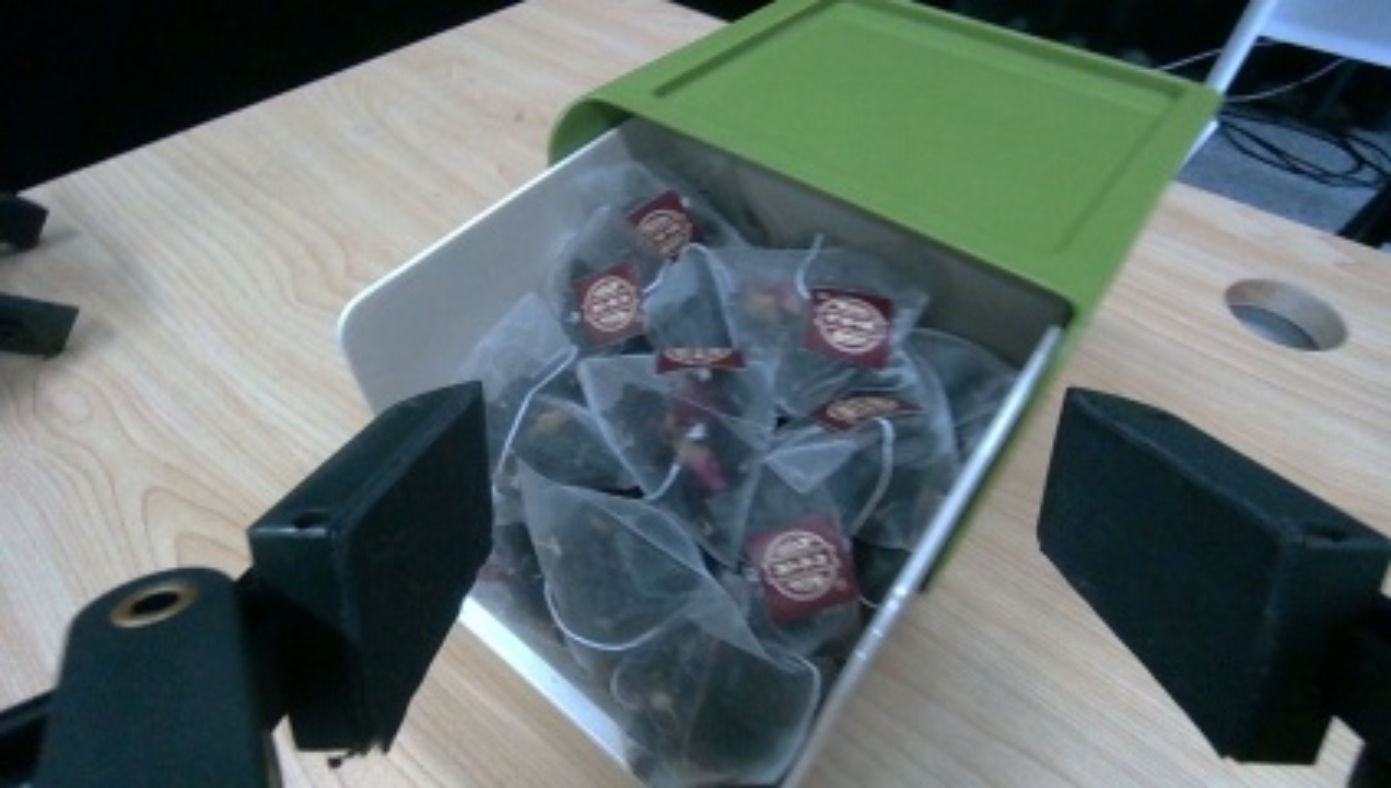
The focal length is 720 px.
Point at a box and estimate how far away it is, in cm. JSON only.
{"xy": [910, 132], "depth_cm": 19.3}
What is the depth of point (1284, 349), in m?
0.32
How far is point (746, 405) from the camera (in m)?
0.16
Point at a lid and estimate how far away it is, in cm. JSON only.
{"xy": [998, 139], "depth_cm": 19.2}
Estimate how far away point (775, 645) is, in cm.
14.5
